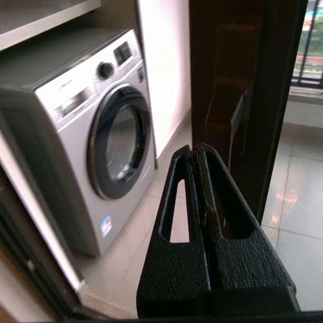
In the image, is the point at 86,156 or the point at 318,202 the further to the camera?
the point at 318,202

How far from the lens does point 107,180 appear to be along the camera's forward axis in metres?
1.131

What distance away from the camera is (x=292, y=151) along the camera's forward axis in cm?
174.9

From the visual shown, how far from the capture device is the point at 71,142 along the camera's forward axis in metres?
0.940

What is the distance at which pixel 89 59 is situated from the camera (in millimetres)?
950

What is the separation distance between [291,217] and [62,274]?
105.9 centimetres

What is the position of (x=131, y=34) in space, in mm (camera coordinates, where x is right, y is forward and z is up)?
(-118, 1140, 503)

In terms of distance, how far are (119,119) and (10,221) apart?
22.24 inches

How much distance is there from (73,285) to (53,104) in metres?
0.646

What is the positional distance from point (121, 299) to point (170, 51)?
1.230 m

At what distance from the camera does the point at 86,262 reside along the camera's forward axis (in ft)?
4.206

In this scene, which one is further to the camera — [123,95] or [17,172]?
[123,95]

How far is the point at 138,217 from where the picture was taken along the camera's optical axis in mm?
1480

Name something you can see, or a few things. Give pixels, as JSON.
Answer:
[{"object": "handle", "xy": [238, 121]}]

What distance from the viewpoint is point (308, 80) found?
1.843 metres

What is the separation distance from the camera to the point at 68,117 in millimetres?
908

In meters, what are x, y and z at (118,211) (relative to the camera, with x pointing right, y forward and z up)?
(-0.192, 1.312, -0.227)
